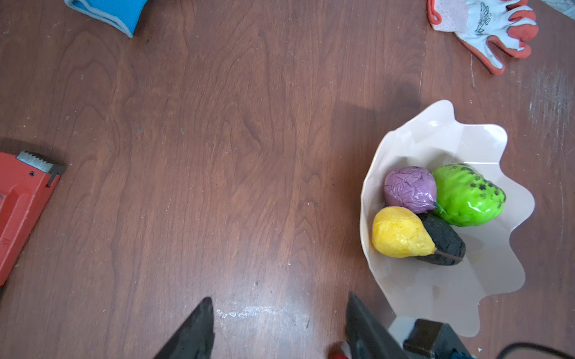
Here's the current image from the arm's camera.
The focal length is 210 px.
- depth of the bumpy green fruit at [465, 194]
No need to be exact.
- About 25 cm.
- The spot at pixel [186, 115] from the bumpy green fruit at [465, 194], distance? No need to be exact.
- About 33 cm.
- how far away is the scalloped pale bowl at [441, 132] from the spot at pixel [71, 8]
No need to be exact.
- About 45 cm.
